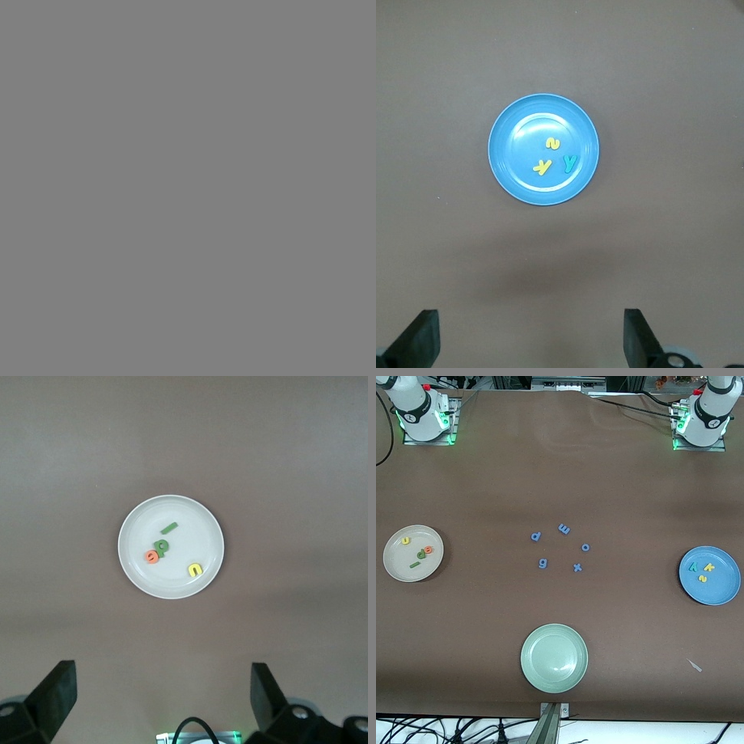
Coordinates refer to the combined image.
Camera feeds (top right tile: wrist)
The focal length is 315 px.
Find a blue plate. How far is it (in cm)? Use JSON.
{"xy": [511, 174], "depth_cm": 57.7}
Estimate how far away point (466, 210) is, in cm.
59.1
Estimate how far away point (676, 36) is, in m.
0.56
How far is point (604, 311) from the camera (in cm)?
63.3
